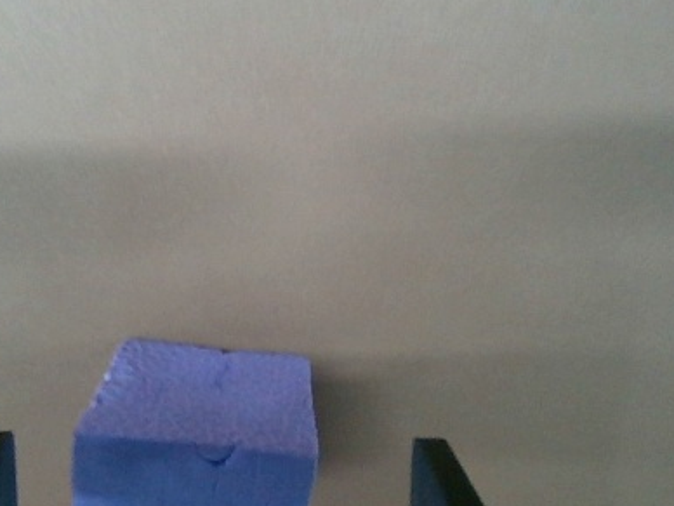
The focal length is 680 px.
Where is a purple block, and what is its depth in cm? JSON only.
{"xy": [195, 439], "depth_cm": 15.3}
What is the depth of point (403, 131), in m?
0.191
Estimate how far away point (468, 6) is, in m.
0.183
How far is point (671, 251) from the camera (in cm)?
19.7
